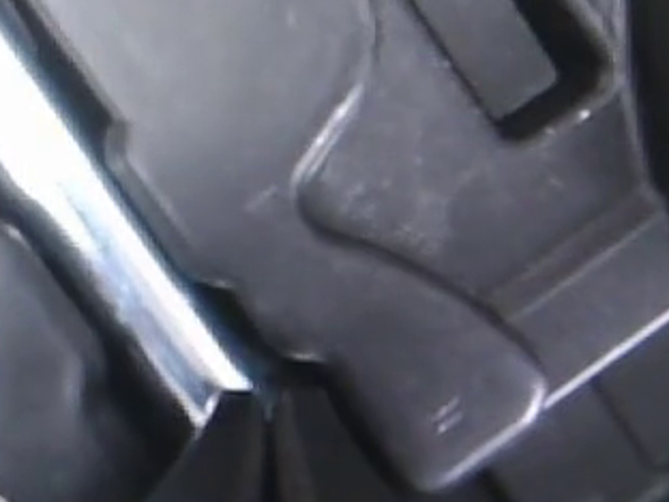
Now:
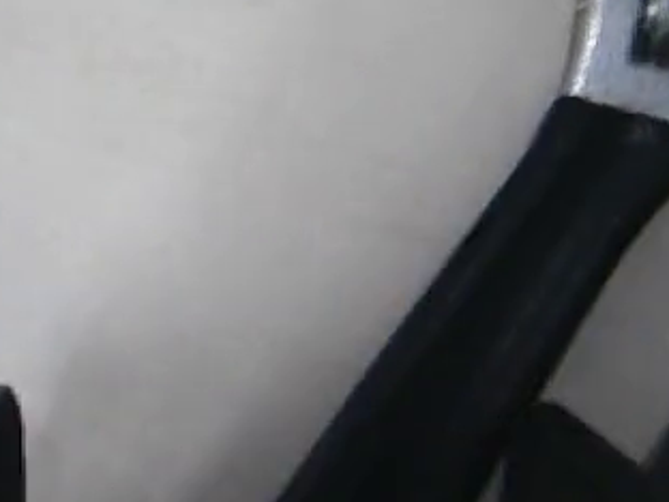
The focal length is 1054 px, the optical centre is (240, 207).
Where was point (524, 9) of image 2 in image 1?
out of view
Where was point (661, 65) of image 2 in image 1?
out of view
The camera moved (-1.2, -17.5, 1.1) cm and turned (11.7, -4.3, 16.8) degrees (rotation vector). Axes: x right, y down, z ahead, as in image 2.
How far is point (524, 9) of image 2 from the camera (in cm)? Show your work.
Match in image 1: out of view, so can't triangulate
Depth by eye ≈ 16.0 cm
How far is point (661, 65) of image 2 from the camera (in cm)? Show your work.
Match in image 1: out of view, so can't triangulate
Depth by eye ≈ 14.9 cm
